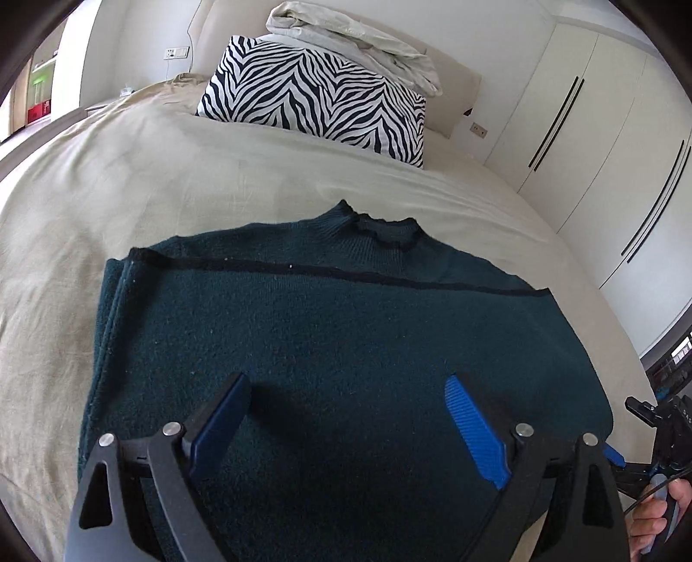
- viewer distance to the spot at x=459, y=197: 501 mm
- depth margin the spot at x=354, y=294 over the spot at x=227, y=280: 28 mm
- the spot at x=233, y=472 distance from viewpoint: 89 mm
- depth to the spot at x=377, y=73: 529 mm
- lens-to-spot at x=163, y=422 distance: 90 mm
- the spot at x=253, y=144 depth: 364 mm
